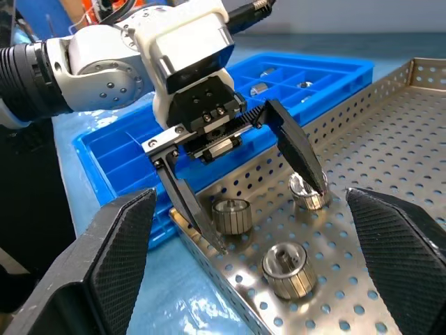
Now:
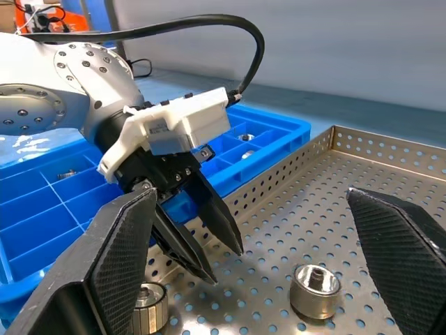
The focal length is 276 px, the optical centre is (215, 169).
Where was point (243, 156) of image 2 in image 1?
[302, 101]
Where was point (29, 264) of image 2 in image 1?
hidden
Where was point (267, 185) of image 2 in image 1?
[329, 127]
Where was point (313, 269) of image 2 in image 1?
hidden
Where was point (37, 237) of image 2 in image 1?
[130, 180]
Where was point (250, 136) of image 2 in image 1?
[308, 83]
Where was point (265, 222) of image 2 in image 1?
[327, 160]
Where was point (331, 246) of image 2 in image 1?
[396, 178]
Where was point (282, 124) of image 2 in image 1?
[343, 68]
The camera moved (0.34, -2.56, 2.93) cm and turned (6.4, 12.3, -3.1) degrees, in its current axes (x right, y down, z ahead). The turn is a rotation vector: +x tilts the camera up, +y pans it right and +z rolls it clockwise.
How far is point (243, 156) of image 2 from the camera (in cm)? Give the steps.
In image 1: (302, 101)
Lens distortion: small
Without the rotation = (302, 101) rotated by (-6.4, -12.3, 3.1) degrees = (241, 138)
Parallax in y = 138 - 156 = -18 px
Pixels from centre = 138 - 169 = -31 px
Depth = (focal length * move down - pixels from centre * move ahead) / parallax = (276 * (-2.56) - (-31) * 2.93) / (-18) = (-706.56 - (-90.83)) / (-18) = -615.73 / (-18) = 34.2 cm
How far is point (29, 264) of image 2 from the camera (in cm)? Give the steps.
In image 1: hidden, so can't triangulate
Estimated depth ~ 22.1 cm
